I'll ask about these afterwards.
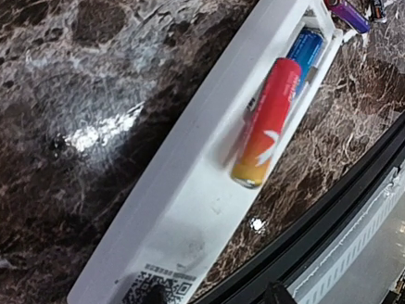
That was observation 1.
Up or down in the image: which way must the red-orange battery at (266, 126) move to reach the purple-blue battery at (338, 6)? Up.
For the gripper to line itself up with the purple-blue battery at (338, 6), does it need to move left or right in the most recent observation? Right.
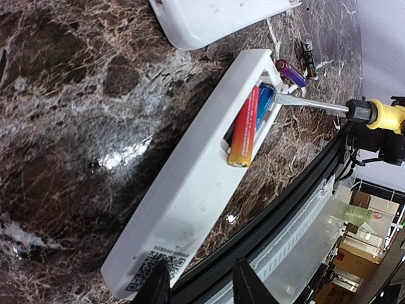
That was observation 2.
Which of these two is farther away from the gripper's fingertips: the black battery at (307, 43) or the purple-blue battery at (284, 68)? The black battery.
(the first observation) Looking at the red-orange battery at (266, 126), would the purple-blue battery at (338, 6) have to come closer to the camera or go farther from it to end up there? Closer.
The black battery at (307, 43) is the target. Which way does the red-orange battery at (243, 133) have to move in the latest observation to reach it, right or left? Right.
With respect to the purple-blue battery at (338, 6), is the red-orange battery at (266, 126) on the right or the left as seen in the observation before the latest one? Left.
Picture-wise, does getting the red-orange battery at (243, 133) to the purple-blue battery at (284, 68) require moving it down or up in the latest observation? Up.
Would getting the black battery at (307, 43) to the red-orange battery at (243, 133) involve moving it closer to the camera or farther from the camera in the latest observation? Closer.
